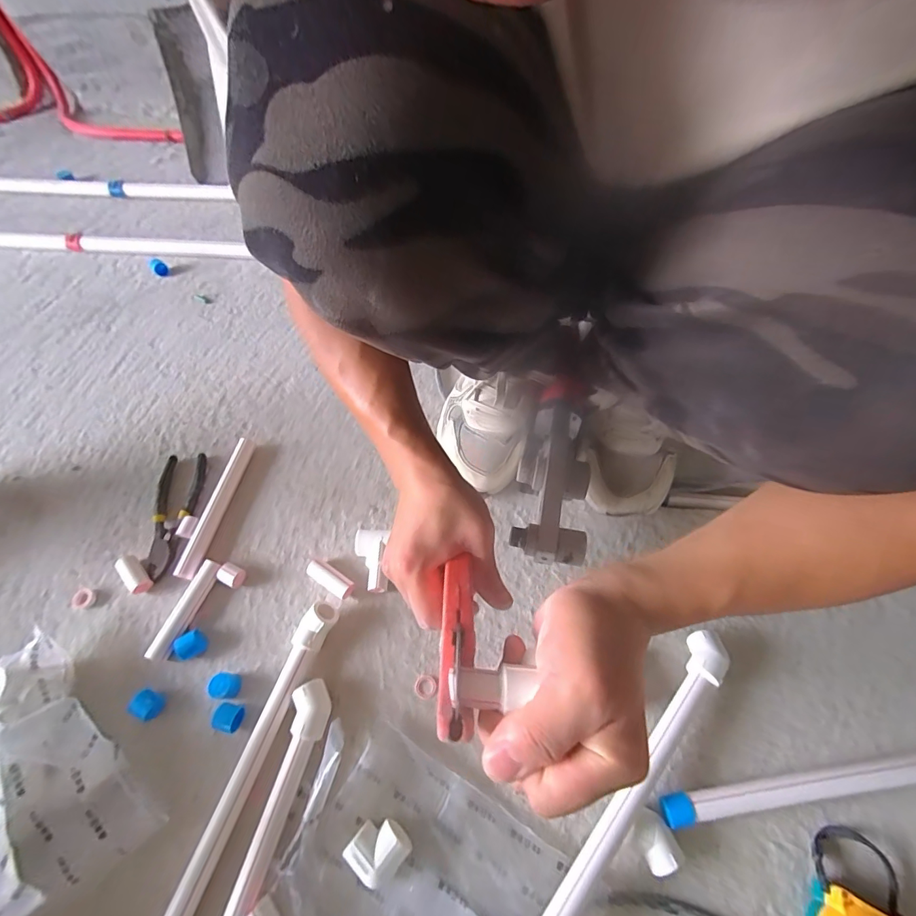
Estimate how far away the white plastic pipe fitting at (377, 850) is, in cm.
36.0
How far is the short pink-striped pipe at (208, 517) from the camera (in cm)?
52.3
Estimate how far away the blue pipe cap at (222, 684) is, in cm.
42.6
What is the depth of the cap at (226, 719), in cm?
41.1
